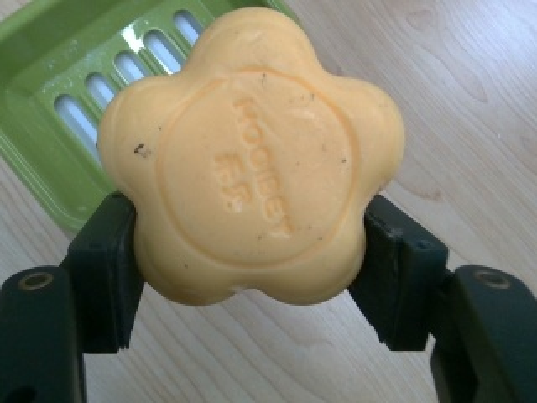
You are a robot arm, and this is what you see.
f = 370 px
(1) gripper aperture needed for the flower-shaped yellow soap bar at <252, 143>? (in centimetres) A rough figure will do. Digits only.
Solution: 6
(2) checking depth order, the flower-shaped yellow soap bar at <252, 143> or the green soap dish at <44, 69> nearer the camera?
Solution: flower-shaped yellow soap bar
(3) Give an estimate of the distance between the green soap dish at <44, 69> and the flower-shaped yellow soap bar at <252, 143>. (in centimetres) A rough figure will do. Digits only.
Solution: 13
